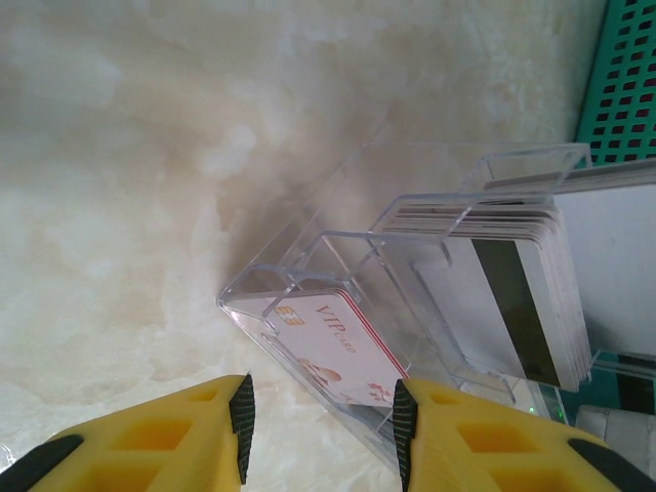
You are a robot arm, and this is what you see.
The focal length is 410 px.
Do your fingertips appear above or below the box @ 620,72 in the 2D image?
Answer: below
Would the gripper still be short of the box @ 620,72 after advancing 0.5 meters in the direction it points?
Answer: no
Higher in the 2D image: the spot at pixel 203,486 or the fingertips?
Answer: the fingertips
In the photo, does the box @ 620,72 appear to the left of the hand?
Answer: no
